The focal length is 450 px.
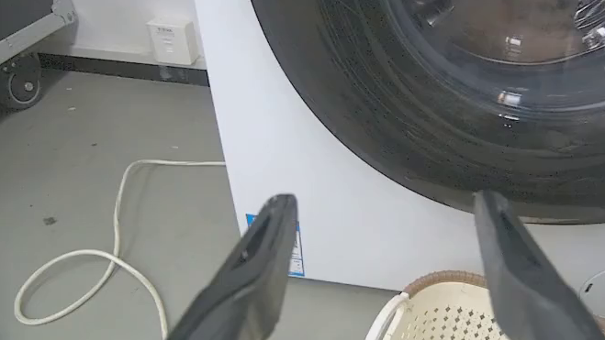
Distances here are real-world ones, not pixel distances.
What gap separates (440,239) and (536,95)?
0.678 feet

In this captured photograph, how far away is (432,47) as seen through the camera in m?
0.407

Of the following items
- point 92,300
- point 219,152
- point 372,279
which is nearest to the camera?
point 372,279

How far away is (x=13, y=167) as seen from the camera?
967mm

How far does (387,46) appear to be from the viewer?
0.388 m

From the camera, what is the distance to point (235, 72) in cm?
45.6

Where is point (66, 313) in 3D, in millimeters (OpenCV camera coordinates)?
(-318, 198, 673)

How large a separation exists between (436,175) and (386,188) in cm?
8.7

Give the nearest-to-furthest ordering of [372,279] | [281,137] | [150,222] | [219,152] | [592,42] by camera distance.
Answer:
1. [592,42]
2. [281,137]
3. [372,279]
4. [150,222]
5. [219,152]

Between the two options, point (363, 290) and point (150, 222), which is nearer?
point (363, 290)

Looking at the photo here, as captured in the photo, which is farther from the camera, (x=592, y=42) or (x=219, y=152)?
(x=219, y=152)

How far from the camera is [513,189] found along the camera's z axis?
1.287 ft

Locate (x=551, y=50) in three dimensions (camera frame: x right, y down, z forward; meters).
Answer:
(0.230, -0.113, 0.386)

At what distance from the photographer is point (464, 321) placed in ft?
1.611

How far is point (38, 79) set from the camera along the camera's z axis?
45.52 inches

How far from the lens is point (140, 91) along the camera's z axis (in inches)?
46.45

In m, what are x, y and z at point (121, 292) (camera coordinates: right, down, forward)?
(-0.252, 0.176, 0.690)

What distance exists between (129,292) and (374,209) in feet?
1.270

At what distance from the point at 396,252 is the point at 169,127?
25.78 inches

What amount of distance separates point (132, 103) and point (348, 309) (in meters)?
0.769

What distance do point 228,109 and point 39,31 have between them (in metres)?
0.809

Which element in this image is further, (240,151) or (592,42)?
(240,151)

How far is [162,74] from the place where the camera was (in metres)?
1.205
